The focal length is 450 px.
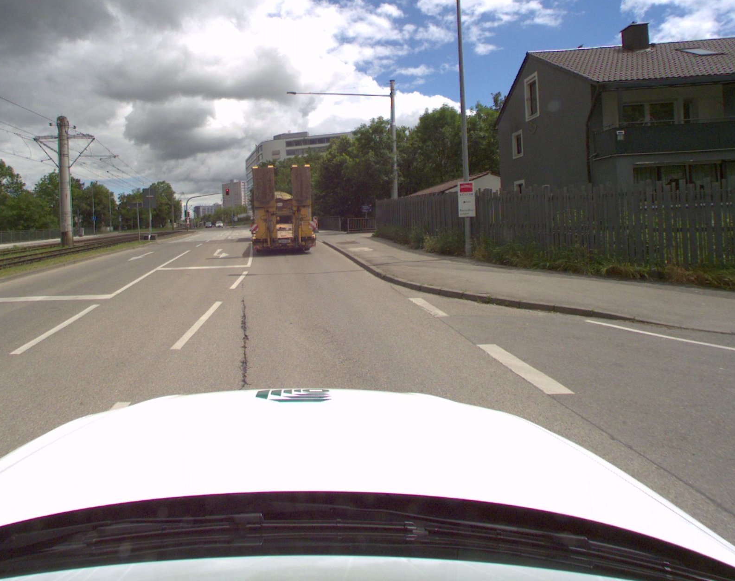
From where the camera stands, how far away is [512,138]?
25605 mm

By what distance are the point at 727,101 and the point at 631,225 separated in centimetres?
1279

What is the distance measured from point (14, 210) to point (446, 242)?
189 ft

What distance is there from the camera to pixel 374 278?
10929mm

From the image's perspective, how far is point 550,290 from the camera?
350 inches

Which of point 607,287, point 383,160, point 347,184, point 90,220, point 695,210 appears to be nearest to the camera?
point 607,287

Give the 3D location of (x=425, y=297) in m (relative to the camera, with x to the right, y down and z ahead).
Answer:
(0.99, 0.10, 8.75)

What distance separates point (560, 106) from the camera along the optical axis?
20.5m

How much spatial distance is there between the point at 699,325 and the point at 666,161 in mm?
13169

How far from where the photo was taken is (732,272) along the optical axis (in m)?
9.55

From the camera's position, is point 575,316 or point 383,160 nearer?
point 575,316

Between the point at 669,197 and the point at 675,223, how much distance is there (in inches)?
19.9

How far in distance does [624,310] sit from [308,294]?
16.6ft

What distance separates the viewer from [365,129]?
106 feet

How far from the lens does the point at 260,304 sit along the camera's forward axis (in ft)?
25.5

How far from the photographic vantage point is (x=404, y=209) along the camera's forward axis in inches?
776

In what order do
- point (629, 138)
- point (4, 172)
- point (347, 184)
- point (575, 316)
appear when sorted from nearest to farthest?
point (575, 316)
point (629, 138)
point (347, 184)
point (4, 172)

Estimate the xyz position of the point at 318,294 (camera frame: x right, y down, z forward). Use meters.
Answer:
(-1.01, 0.07, 8.82)

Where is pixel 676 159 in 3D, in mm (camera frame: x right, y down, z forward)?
(10651, -4698, 17575)

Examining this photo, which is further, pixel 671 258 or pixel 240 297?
pixel 671 258

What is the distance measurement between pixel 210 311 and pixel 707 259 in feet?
30.8

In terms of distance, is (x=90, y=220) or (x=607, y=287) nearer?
(x=607, y=287)

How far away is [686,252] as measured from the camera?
10045mm
